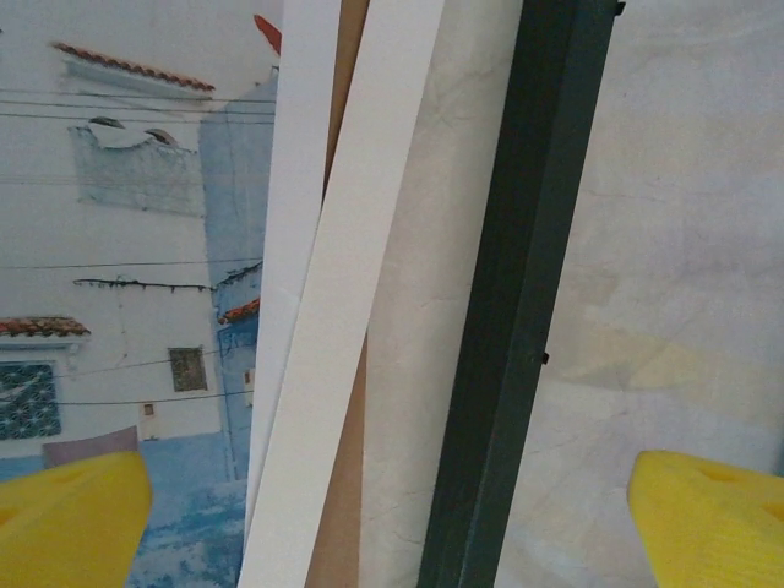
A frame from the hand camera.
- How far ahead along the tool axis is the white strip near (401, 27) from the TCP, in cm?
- 9.9 cm along the approach axis.
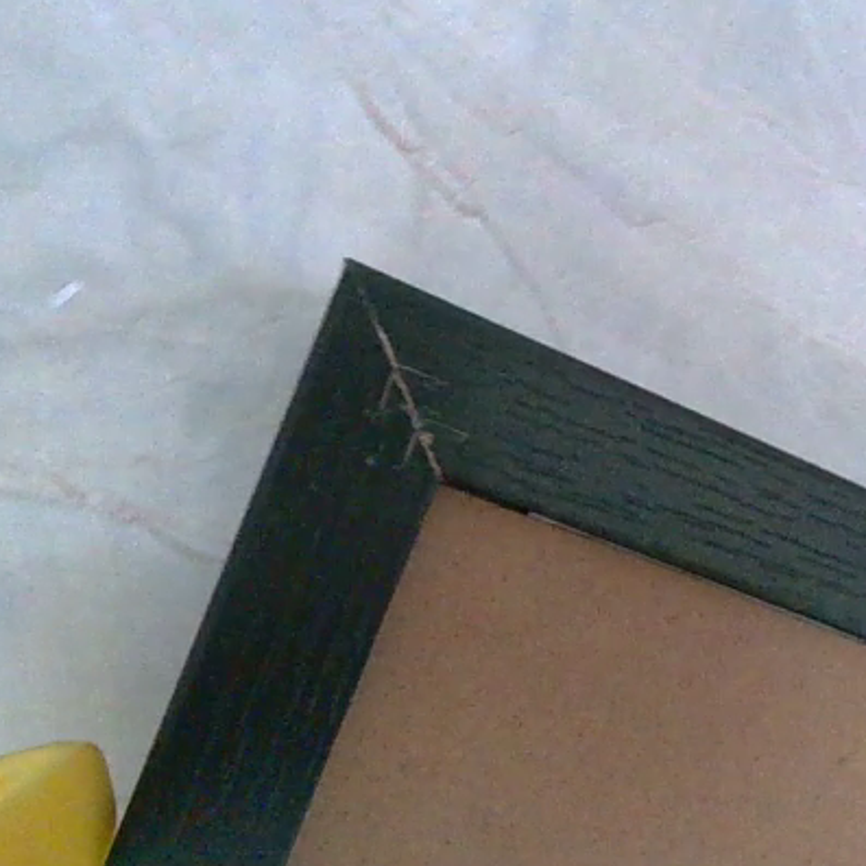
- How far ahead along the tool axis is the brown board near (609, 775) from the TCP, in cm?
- 2.7 cm along the approach axis.
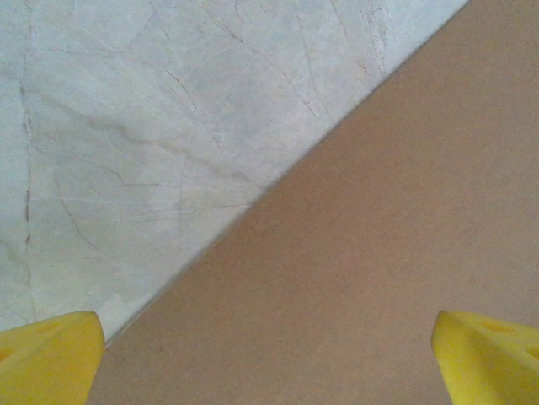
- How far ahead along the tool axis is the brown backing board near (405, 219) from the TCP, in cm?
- 8.9 cm along the approach axis.
